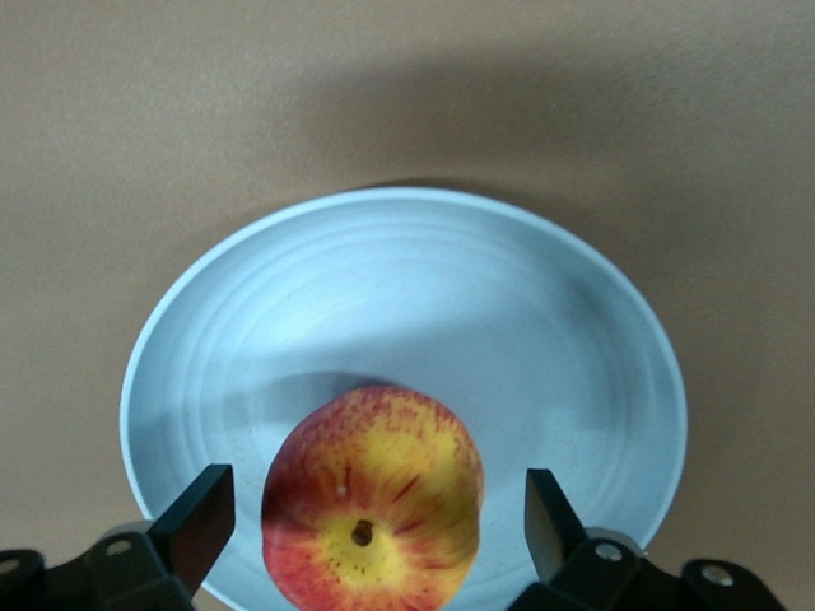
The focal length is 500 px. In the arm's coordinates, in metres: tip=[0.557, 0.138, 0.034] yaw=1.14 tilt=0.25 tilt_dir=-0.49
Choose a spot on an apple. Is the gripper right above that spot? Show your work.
Apple: at (375, 486)
Where the gripper would land: (380, 497)
Error right in the picture ≈ 0.001 m
Error up in the picture ≈ 0.022 m
Picture right, in the arm's axes = (cos(yaw), sin(yaw)) = (cos(1.14), sin(1.14)) = (0.418, 0.909)
Picture up, in the arm's axes = (-sin(yaw), cos(yaw)) = (-0.909, 0.418)
Move = error right × picture right + error up × picture up = 0.001 × (0.418, 0.909) + 0.022 × (-0.909, 0.418) = (-0.020, 0.010) m
New position = tip + move = (0.557, 0.138) + (-0.020, 0.010) = (0.537, 0.148) m
Distance to move = √((-0.020)² + 0.010²) = 0.022 m
Lined up (within 0.02 m)? 0.022 ≥ 0.02, so no
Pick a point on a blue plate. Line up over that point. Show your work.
Blue plate: at (451, 295)
Where the gripper would land: (380, 497)
Error right in the picture ≈ 0.025 m
Error up in the picture ≈ 0.060 m
Picture right, in the arm's axes = (cos(yaw), sin(yaw)) = (cos(1.14), sin(1.14)) = (0.418, 0.909)
Picture up, in the arm's axes = (-sin(yaw), cos(yaw)) = (-0.909, 0.418)
Move = error right × picture right + error up × picture up = 0.025 × (0.418, 0.909) + 0.060 × (-0.909, 0.418) = (-0.044, 0.048) m
New position = tip + move = (0.557, 0.138) + (-0.044, 0.048) = (0.513, 0.186) m
Distance to move = √((-0.044)² + 0.048²) = 0.065 m
Lined up before moving (within 0.02 m)? 0.065 ≥ 0.02, so no
